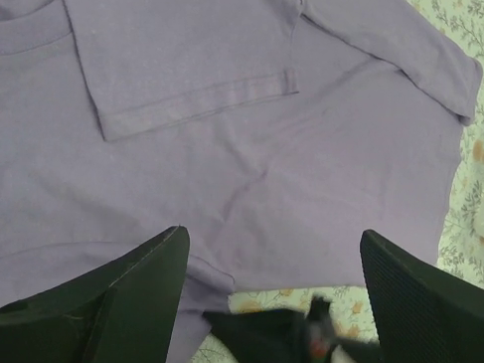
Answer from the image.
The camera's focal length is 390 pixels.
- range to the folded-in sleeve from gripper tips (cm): 37
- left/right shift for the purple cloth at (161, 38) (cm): 9 to the left
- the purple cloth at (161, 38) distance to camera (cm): 30
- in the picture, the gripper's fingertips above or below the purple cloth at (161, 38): below
